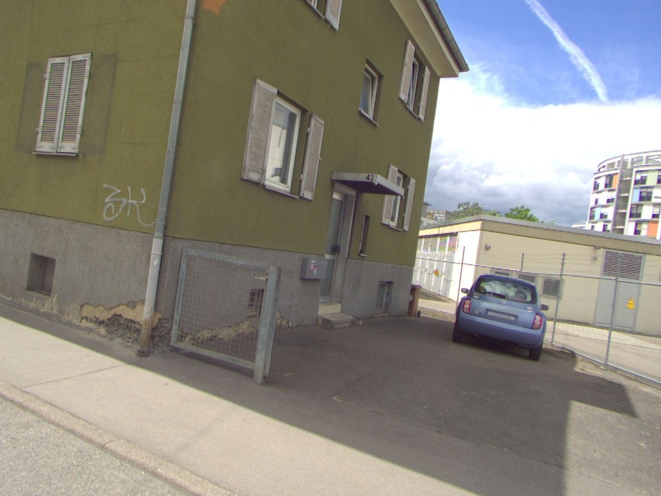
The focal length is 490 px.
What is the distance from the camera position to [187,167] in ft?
17.8

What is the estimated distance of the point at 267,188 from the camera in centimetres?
689

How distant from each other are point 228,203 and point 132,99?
5.58 ft

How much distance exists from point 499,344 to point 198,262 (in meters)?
8.36

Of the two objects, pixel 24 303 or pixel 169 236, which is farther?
pixel 24 303

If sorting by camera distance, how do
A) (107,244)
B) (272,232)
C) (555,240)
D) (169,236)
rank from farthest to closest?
(555,240) > (272,232) > (107,244) > (169,236)

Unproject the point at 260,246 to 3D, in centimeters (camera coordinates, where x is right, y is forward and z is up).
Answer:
(-101, 694, 2)

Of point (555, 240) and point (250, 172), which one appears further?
point (555, 240)

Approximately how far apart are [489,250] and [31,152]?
807 inches

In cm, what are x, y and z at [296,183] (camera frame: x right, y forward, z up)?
(-54, 775, 98)

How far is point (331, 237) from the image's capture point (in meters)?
9.54

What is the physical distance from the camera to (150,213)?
558 cm

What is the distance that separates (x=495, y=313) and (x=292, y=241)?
183 inches

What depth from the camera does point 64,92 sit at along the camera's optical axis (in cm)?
635

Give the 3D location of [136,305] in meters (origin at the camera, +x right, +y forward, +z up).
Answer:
(-2.29, 5.58, -0.66)

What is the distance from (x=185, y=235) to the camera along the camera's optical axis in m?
5.51

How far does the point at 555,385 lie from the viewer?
7912 mm

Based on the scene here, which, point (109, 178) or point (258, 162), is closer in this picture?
point (109, 178)

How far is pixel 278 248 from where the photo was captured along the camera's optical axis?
741 cm

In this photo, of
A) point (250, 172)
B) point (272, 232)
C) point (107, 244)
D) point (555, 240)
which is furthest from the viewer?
point (555, 240)

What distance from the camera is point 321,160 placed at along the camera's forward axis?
8288mm

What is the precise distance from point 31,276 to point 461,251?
22.5 meters

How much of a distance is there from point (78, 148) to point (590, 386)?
8488mm
